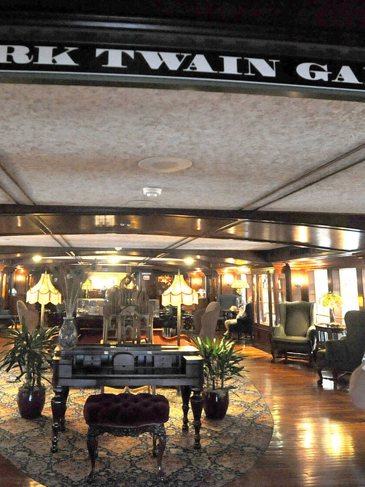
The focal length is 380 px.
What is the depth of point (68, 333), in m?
4.129
